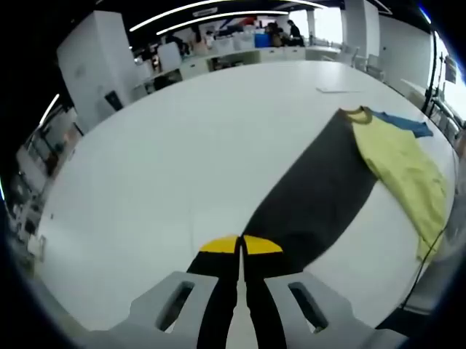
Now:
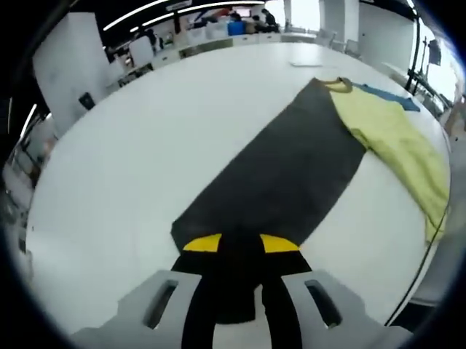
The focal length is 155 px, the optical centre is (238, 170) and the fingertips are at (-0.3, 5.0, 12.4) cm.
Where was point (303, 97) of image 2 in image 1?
[328, 129]
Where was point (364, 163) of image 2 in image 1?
[373, 190]
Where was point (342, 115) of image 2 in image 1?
[360, 146]
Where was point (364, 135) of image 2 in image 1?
[376, 166]
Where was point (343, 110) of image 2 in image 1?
[361, 142]
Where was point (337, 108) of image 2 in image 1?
[357, 139]
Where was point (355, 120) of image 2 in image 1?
[371, 151]
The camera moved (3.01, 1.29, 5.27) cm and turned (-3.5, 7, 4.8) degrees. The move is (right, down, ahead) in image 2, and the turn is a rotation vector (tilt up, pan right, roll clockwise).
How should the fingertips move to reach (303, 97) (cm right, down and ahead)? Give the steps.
Match in image 1: (328, 129)
Lens distortion: too large to triangulate
Depth by eye ≈ 24.7 cm
Right of the camera ≈ 11.9 cm
Down from the camera ≈ -13.4 cm
Offset = (right, down, depth) − fingertips = (11.9, -13.4, 24.7) − (-0.3, 5.0, 12.4) = (12.2, -18.4, 12.3) cm
Between the fingers? no
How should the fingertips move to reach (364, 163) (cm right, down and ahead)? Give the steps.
Match in image 1: (373, 190)
Lens distortion: too large to triangulate
Depth by eye ≈ 15.1 cm
Right of the camera ≈ 16.2 cm
Down from the camera ≈ -0.8 cm
Offset = (right, down, depth) − fingertips = (16.2, -0.8, 15.1) − (-0.3, 5.0, 12.4) = (16.5, -5.8, 2.7) cm
Between the fingers? no
